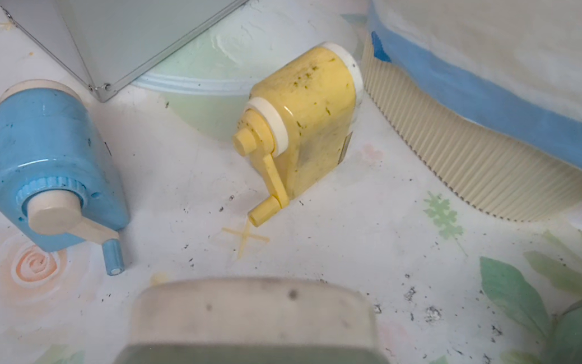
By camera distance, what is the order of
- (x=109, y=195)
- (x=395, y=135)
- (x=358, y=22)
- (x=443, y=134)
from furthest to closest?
(x=358, y=22) > (x=395, y=135) > (x=443, y=134) > (x=109, y=195)

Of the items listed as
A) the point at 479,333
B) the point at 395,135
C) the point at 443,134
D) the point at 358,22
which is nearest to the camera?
the point at 479,333

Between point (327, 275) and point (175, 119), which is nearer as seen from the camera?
point (327, 275)

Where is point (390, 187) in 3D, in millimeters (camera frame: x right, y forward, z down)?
(73, 293, 4)

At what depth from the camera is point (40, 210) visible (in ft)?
0.608

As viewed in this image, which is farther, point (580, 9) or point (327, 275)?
point (327, 275)

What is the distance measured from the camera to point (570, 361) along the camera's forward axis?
0.680 feet

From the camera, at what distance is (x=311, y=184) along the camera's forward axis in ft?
0.929

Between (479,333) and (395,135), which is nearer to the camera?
(479,333)

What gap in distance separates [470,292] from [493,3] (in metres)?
0.163

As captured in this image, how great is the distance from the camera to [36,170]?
18.4cm

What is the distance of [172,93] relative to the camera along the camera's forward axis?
326mm

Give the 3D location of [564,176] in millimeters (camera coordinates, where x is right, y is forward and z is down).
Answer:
(156, 235, -3)

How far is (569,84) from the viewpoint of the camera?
0.178 metres

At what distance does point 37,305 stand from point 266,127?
0.589ft

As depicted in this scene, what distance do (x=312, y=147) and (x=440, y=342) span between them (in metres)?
0.136

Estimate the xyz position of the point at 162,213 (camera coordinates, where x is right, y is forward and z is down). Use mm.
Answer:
(-94, 266, 21)

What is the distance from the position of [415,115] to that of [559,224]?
12.3cm

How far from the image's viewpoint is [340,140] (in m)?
0.264

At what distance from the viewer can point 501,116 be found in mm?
213

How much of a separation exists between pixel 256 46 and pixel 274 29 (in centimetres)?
3.0

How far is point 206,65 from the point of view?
348 millimetres

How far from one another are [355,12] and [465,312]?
0.290 meters
